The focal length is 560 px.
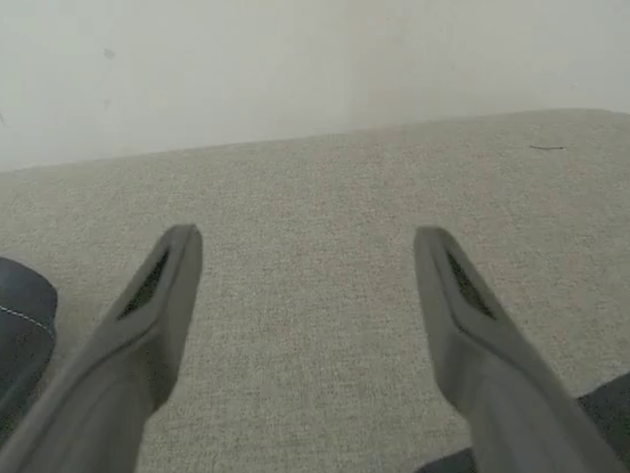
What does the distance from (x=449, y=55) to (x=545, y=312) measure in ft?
1.084

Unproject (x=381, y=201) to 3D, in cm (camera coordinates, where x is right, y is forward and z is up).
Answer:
(3.7, 32.5, 2.1)

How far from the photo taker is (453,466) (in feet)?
0.622

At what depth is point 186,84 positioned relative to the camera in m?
0.516

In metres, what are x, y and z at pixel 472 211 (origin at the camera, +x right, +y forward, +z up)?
(0.086, 0.312, 0.014)

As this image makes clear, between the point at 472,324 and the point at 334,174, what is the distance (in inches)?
10.87

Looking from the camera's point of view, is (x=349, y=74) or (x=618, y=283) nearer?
(x=618, y=283)

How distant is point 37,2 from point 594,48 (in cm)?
50.4

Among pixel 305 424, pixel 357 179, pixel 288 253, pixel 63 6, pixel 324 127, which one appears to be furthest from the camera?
pixel 324 127

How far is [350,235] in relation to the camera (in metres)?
0.300

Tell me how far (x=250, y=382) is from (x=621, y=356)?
14.6cm

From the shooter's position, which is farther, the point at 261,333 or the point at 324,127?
the point at 324,127

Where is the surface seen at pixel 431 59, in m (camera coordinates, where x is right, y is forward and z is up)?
(0.108, 0.511, 0.164)

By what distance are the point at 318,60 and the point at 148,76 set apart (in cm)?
15.9

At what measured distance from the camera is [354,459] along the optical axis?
200 millimetres

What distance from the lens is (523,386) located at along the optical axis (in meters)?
0.076

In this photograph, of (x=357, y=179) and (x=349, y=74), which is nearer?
(x=357, y=179)

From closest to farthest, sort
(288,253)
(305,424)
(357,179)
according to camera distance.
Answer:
1. (305,424)
2. (288,253)
3. (357,179)

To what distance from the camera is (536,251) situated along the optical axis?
0.923ft

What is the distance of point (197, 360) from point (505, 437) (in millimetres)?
180

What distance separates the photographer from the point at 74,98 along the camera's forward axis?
52.1 cm

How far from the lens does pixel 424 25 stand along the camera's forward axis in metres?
0.490

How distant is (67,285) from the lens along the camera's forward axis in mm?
283
